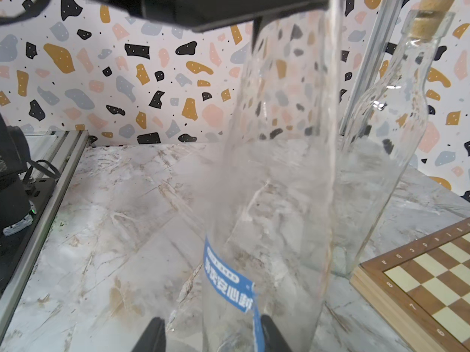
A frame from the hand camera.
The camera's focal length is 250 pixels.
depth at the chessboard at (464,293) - 26.4 centimetres
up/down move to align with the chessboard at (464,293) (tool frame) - 12.5 centimetres down
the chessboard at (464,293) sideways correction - 26.5 centimetres to the right
